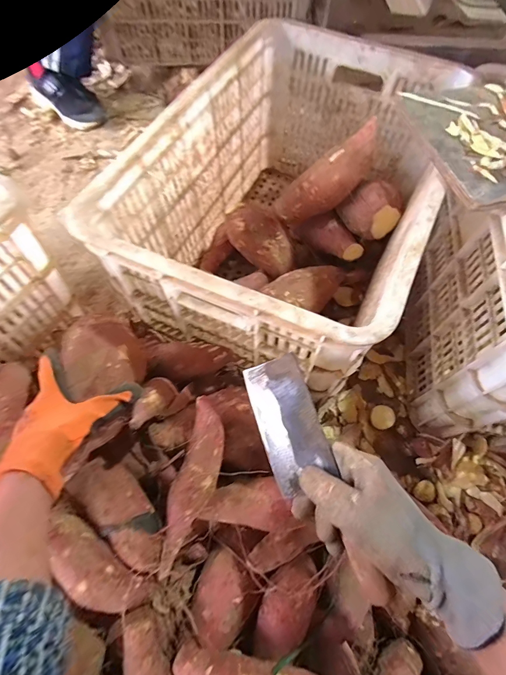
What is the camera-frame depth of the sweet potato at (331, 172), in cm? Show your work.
Opposite edges: (275, 213), (377, 126)
Actual span across the line of sight ≈ 22.3 cm
Span in pixels = √((377 − 275)² + (213 − 126)²) = 134 px
Focal length ≈ 330 px
Depth = focal length × actual span / span in pixels = 330 × 22.3 / 134 = 54.9 cm
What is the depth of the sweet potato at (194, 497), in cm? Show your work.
Opposite edges: (213, 407), (160, 580)
Actual span across the line of sight ≈ 19.2 cm
Span in pixels = √((213 − 160)² + (580 − 407)²) = 181 px
Depth = focal length × actual span / span in pixels = 330 × 19.2 / 181 = 35.0 cm
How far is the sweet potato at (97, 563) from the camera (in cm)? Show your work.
Opposite edges: (52, 513), (148, 600)
Actual span across the line of sight ≈ 12.7 cm
Span in pixels = √((148 − 52)² + (600 − 513)²) = 130 px
Depth = focal length × actual span / span in pixels = 330 × 12.7 / 130 = 32.2 cm
